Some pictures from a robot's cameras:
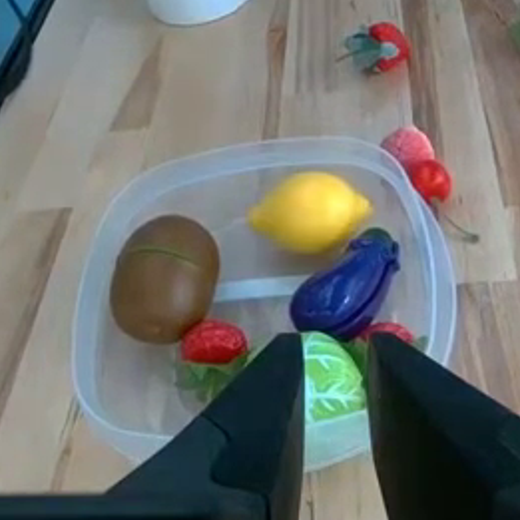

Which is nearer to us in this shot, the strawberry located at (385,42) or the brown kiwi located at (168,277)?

brown kiwi

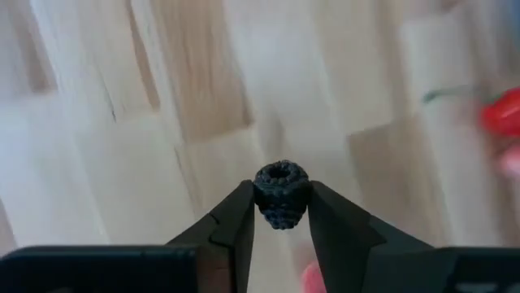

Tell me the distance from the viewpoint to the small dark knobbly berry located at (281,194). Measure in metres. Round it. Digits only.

0.10

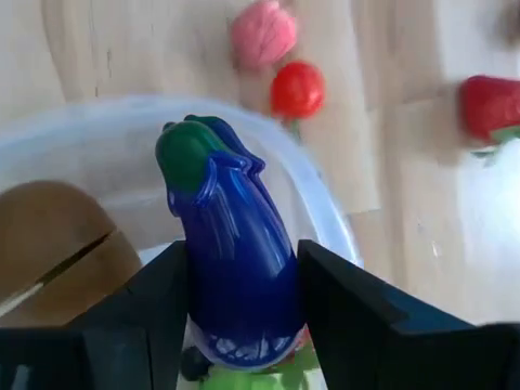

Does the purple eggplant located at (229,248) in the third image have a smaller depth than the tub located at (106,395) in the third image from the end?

yes

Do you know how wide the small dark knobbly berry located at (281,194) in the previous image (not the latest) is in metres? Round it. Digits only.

0.02

